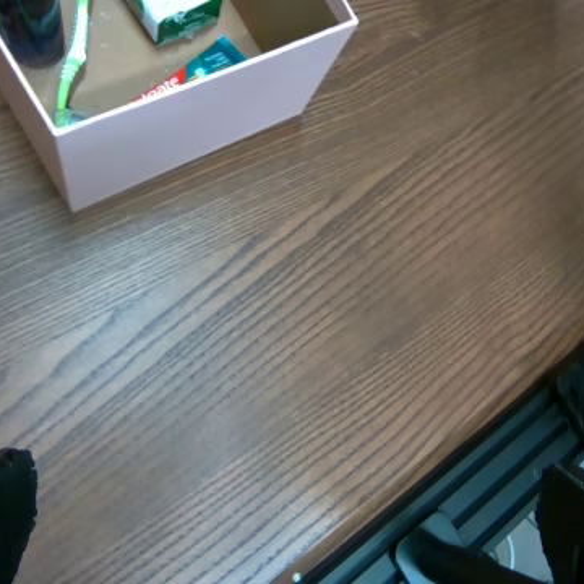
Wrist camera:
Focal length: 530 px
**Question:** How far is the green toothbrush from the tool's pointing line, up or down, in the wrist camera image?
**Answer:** You need 67 mm up.

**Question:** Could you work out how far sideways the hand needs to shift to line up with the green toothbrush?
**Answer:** 135 mm to the left, roughly.

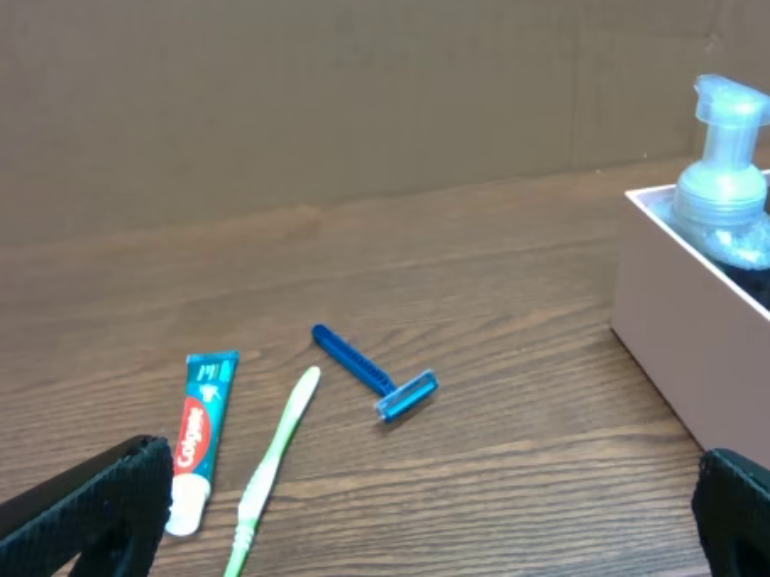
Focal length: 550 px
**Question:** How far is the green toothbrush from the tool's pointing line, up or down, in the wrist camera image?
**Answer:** You need 156 mm down.

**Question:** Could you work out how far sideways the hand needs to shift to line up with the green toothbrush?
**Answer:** 90 mm to the left, roughly.

